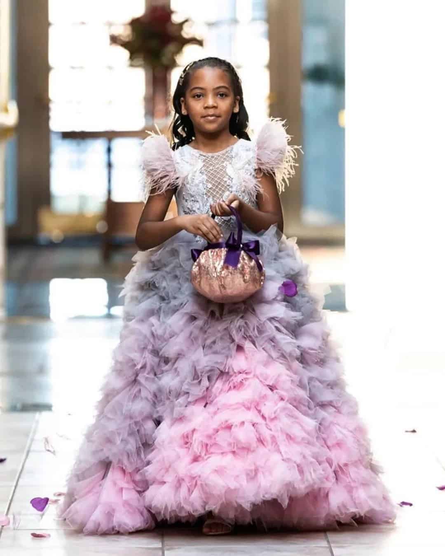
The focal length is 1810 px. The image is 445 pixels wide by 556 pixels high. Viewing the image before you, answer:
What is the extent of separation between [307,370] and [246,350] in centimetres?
17

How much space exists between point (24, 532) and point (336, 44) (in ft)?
40.4

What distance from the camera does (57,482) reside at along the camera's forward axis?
15.9 feet

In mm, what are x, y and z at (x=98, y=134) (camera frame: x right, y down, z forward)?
(-1008, -1168, 14654)

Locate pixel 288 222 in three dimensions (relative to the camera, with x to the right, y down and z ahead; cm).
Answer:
(59, -50, 1624)

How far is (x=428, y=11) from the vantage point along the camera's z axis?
777cm

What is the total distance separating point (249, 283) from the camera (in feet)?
13.1

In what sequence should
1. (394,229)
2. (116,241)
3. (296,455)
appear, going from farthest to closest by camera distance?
(116,241), (394,229), (296,455)

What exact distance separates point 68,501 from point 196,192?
2.62 ft

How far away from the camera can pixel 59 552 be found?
154 inches

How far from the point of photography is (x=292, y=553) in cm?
385

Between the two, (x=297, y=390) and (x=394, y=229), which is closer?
(x=297, y=390)

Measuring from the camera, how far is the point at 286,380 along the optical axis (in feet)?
13.3

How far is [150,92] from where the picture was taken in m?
15.9

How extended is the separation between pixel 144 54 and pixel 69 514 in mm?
10386

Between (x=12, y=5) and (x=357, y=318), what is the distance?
8425 millimetres

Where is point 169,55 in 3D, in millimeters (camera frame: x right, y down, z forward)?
(-413, -1749, 14208)

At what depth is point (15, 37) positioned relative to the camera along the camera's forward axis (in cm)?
1590

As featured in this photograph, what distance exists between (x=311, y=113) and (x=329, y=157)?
1.41 feet

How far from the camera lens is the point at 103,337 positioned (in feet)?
29.0

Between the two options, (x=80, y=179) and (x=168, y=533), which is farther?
(x=80, y=179)

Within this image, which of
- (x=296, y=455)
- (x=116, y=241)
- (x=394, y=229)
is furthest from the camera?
(x=116, y=241)

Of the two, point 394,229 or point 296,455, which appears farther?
point 394,229
